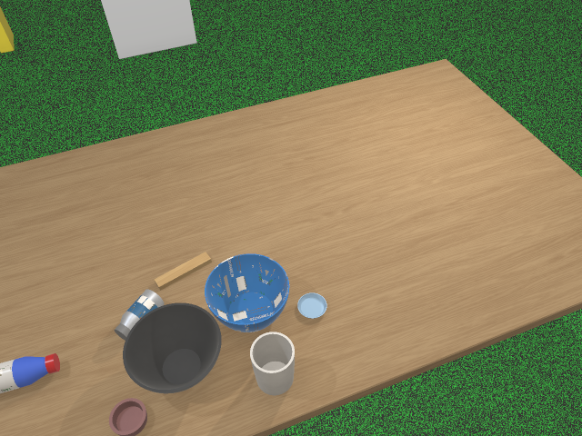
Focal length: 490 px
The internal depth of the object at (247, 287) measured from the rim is 76 mm.
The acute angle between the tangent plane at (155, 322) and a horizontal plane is 66°.
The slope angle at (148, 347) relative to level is 60°.
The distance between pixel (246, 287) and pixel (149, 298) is 173 mm.
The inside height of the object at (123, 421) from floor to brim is 16 mm.
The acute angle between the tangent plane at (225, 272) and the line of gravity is 16°.
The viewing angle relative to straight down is 42°.
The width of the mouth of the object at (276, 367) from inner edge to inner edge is 60 mm.
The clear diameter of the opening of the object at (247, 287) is 139 mm.
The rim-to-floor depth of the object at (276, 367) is 87 mm.
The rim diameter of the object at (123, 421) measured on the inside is 46 mm.
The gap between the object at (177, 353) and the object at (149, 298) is 39 mm.
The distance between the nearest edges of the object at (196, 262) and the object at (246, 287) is 82 mm.
